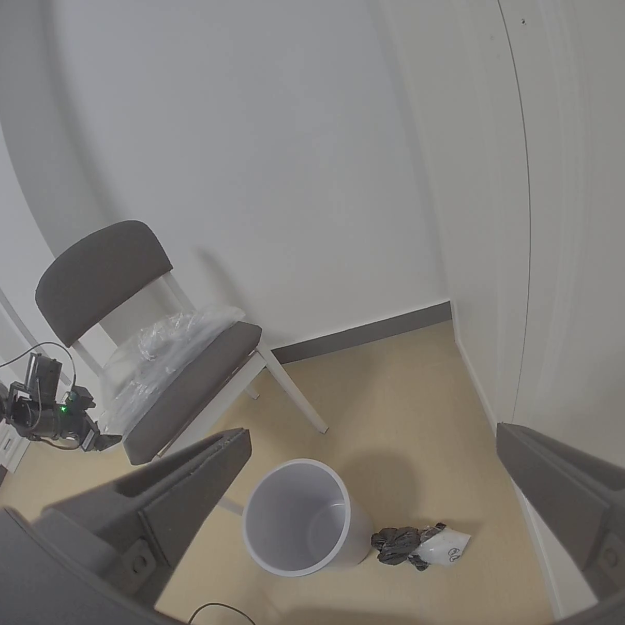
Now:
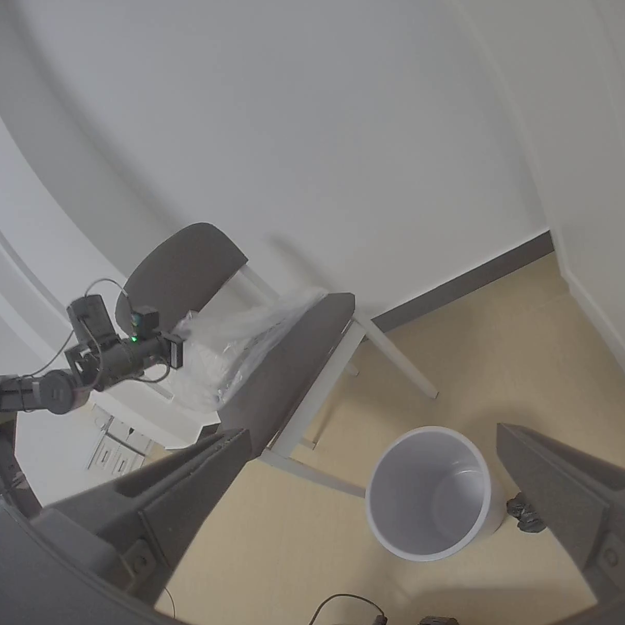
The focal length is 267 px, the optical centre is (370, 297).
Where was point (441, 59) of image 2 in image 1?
[394, 133]
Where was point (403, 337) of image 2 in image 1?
[302, 371]
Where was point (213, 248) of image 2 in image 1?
[142, 249]
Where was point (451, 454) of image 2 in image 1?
[327, 486]
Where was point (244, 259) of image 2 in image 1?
[169, 267]
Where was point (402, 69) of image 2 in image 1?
[358, 132]
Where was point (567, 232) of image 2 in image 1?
[461, 306]
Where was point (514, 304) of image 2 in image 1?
[410, 359]
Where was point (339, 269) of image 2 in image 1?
[257, 296]
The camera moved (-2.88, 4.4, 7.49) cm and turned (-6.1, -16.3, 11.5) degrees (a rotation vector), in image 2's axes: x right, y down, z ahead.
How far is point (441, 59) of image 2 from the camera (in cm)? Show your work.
Same point in image 1: (394, 133)
Lens distortion: too large to triangulate
Depth ~ 52.1 cm
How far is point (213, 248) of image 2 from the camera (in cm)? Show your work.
Same point in image 1: (142, 249)
Lens distortion: too large to triangulate
Depth ~ 68.1 cm
